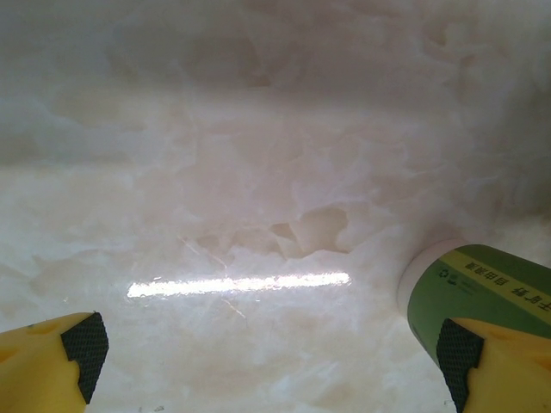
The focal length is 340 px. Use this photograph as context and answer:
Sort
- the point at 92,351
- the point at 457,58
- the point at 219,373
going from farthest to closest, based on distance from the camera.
the point at 219,373
the point at 457,58
the point at 92,351

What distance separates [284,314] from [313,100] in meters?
0.11

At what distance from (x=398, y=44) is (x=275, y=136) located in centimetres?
7.0

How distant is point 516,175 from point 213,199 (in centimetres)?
17.1

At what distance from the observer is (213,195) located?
155 millimetres

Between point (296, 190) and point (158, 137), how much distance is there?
6.7 centimetres

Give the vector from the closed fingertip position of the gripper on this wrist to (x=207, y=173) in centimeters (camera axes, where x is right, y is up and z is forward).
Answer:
(-2.9, 5.0, 5.8)

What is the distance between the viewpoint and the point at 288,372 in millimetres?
197

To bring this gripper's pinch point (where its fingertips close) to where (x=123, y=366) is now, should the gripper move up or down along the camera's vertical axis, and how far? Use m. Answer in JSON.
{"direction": "down", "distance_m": 0.046}

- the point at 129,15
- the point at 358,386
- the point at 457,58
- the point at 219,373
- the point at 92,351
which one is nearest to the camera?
the point at 92,351

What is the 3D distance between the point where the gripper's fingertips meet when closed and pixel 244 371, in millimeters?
112

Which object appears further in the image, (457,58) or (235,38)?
(457,58)

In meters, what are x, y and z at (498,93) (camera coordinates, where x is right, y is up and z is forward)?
(0.118, 0.060, 0.173)

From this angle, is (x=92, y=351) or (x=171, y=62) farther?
(x=171, y=62)

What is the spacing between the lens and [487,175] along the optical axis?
0.19 meters

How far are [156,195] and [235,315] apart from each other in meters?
0.07

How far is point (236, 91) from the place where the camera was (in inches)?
5.65

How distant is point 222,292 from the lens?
0.563 feet

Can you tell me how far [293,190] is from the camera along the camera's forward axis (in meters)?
0.16

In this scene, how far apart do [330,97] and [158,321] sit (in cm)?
13.6

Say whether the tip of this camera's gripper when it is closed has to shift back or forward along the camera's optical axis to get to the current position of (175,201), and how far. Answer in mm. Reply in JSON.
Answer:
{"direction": "forward", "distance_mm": 58}

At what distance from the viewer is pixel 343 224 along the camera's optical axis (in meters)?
0.17

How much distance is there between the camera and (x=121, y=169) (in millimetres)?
143

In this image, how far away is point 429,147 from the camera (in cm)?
17.3

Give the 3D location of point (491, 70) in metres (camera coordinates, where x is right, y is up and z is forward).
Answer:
(0.111, 0.070, 0.168)

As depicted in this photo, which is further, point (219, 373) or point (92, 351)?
point (219, 373)

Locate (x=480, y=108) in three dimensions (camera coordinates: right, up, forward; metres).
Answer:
(0.109, 0.052, 0.173)
